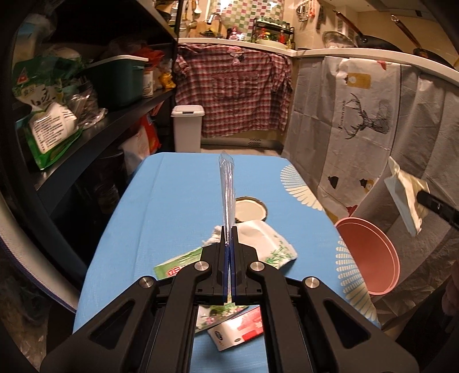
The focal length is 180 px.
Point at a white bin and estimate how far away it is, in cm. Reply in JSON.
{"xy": [187, 115], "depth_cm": 91.5}
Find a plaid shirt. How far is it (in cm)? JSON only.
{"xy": [243, 88], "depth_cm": 107.0}
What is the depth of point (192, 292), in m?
0.061
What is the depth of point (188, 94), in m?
1.051
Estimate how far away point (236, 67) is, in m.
0.977
